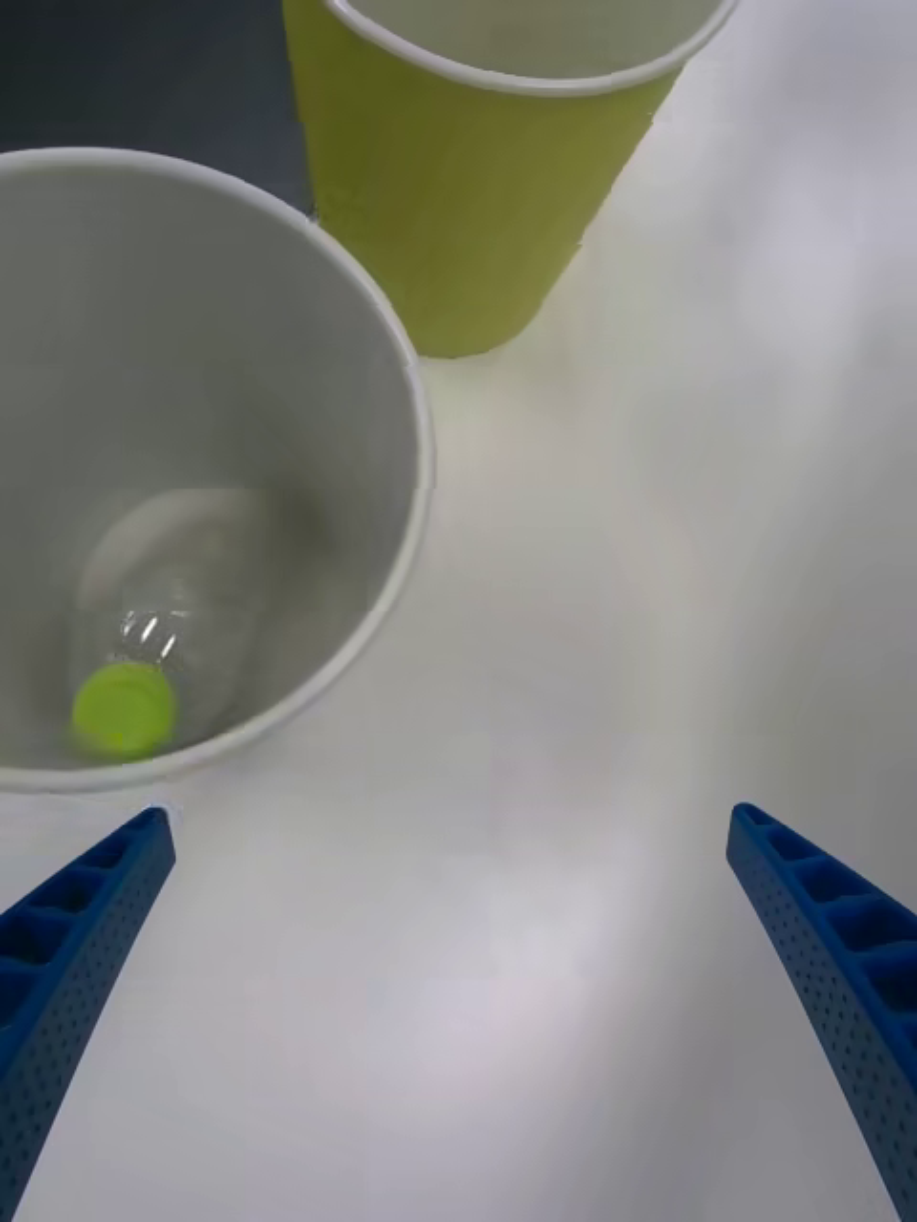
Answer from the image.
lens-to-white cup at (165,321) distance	31.8 cm
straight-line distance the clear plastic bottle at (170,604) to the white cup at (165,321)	17.8 cm
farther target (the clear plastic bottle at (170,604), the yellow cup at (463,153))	the clear plastic bottle
